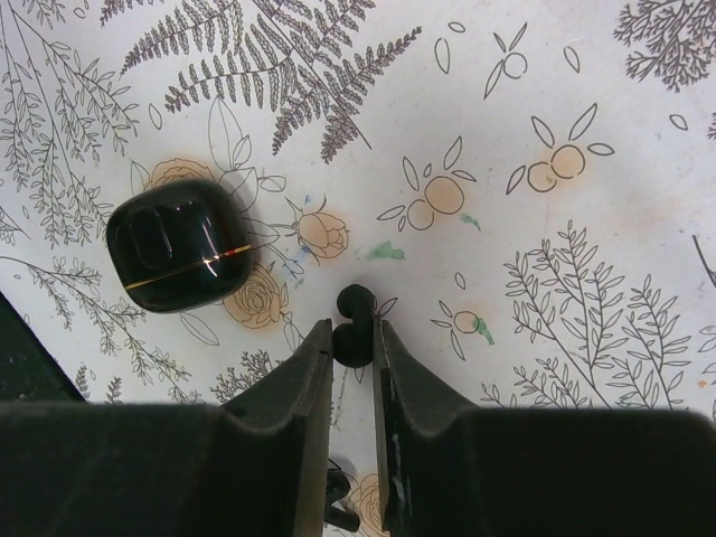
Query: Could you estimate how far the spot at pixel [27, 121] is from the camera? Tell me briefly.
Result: The depth is 179 millimeters.
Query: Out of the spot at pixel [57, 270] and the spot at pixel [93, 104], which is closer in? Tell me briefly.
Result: Pretty sure it's the spot at pixel [93, 104].
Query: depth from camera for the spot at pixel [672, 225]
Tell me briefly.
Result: Maybe 124 millimeters.
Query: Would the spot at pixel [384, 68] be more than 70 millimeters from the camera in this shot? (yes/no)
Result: Yes.
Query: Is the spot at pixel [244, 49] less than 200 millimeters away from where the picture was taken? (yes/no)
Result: Yes.
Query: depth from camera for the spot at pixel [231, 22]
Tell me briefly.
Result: The camera is 145 millimeters from the spot at pixel [231, 22].
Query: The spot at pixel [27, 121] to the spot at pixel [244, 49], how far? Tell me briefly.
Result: 105 millimeters or so.
